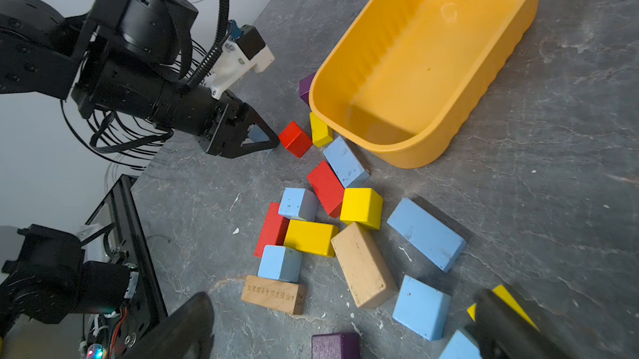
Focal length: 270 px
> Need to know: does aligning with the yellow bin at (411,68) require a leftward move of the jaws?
no
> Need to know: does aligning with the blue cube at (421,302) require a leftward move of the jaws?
no
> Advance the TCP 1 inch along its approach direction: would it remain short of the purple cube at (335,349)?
yes
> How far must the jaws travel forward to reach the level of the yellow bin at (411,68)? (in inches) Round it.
11 inches
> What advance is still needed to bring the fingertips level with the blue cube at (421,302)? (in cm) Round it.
6 centimeters
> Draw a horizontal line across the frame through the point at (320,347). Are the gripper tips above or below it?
above
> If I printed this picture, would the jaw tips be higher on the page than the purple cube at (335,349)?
yes
